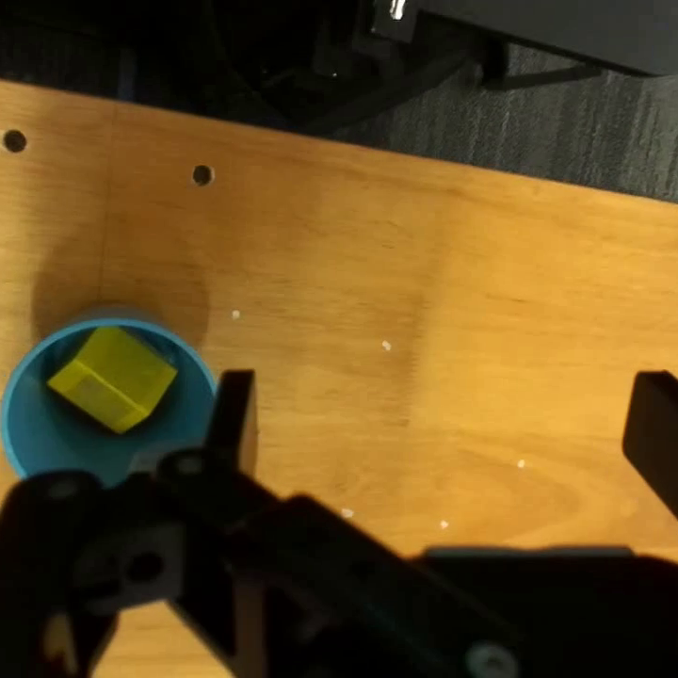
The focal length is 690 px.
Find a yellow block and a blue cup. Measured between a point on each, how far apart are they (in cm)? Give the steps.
Yellow block: at (116, 377), depth: about 30.0 cm
Blue cup: at (22, 438), depth: about 26.5 cm
Difference across the image: about 3.4 cm
Depth difference = 30.0 - 26.5 = 3.5 cm
Distance = sqrt(difference across the image^2 + depth difference^2) = sqrt(3.4^2 + 3.5^2) = 4.9 cm
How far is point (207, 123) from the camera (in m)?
0.321
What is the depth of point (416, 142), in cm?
111.9
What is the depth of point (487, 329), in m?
0.384
